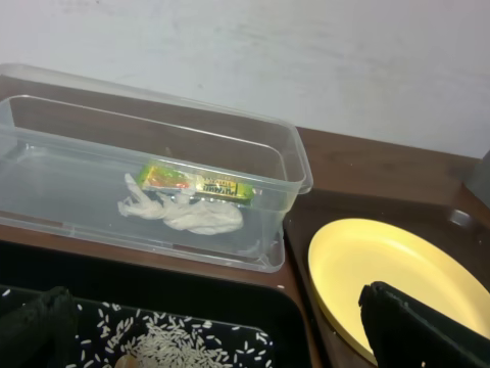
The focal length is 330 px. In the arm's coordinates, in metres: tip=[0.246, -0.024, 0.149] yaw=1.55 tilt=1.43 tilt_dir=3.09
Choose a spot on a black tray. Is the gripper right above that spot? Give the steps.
Black tray: pixel (19, 269)
Going straight down, the gripper lands: below the picture
Offset right in the picture ≈ -0.117 m
Offset up in the picture ≈ 0.106 m
Picture right, in the arm's axes = (cos(yaw), sin(yaw)) = (cos(1.55), sin(1.55)) = (0.021, 1.000)
Picture up, in the arm's axes = (-sin(yaw), cos(yaw)) = (-1.000, 0.021)
Move = offset right × picture right + offset up × picture up = -0.117 × (0.021, 1.000) + 0.106 × (-1.000, 0.021) = (-0.108, -0.115) m
Goal = tip + move = (0.246, -0.024) + (-0.108, -0.115) = (0.138, -0.139) m
Distance to move = √((-0.108)² + (-0.115)²) = 0.158 m
Lined up (within 0.02 m)? 0.158 ≥ 0.02, so no
